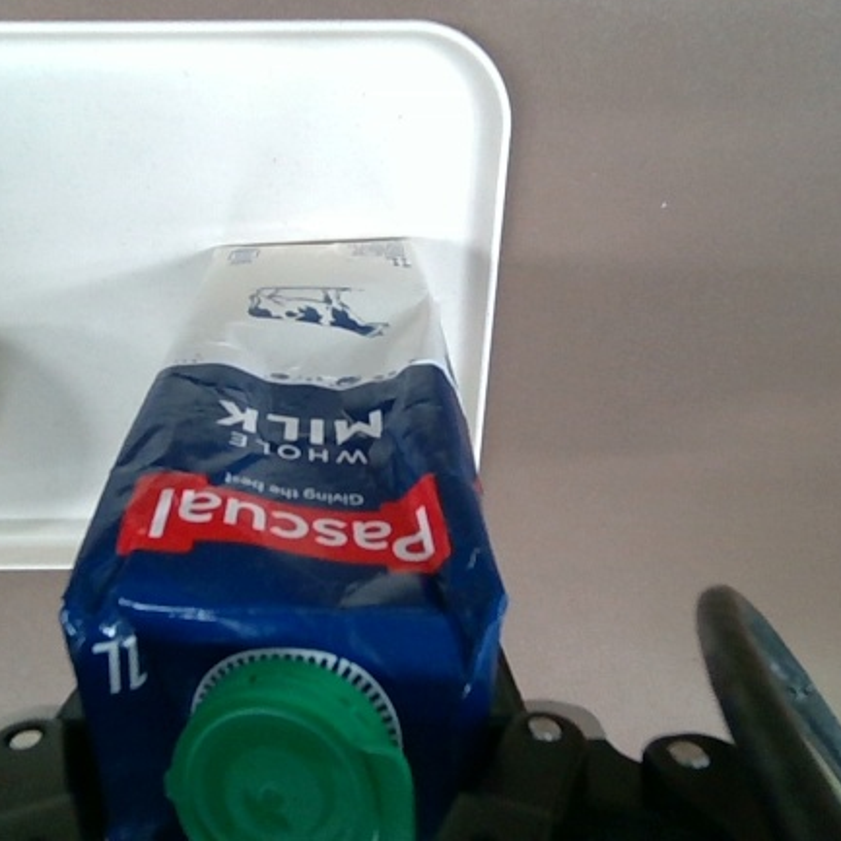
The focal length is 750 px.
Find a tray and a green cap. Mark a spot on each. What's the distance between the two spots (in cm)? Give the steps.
Tray: at (10, 195), depth: about 26.9 cm
Green cap: at (286, 754), depth: about 10.1 cm
Offset in the image plane: about 16.3 cm
Depth offset = 26.9 - 10.1 = 16.8 cm
Distance = sqrt(offset in the image plane^2 + depth offset^2) = sqrt(16.3^2 + 16.8^2) = 23.4 cm
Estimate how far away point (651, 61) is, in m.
0.26
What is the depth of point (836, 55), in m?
0.26
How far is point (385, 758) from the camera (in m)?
0.10
